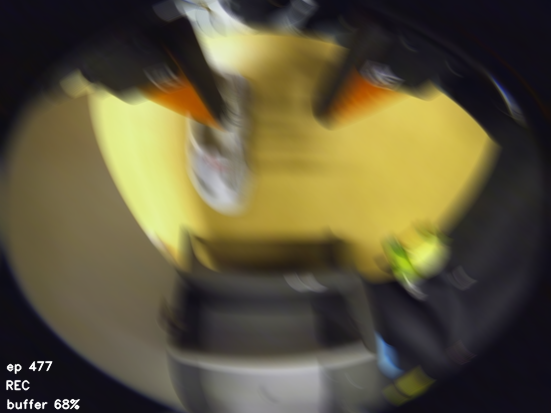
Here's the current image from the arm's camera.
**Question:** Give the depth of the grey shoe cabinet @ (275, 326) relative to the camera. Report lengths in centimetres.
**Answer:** 46.4 centimetres.

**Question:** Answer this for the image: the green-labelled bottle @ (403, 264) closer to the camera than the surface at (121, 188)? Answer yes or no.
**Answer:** No.

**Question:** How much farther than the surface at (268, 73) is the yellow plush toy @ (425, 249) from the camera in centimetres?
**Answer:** 22.4 centimetres.

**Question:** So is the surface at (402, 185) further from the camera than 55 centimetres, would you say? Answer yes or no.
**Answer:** No.

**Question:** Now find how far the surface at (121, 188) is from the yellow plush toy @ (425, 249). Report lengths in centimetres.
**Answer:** 77.8 centimetres.

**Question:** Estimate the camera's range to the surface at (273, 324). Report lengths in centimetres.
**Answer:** 47.0 centimetres.

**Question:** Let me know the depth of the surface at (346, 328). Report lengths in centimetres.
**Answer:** 28.6 centimetres.

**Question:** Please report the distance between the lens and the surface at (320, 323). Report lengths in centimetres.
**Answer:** 44.3 centimetres.

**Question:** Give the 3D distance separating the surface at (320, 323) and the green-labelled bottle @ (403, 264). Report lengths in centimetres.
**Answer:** 30.3 centimetres.

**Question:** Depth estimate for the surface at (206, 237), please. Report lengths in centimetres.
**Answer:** 40.1 centimetres.

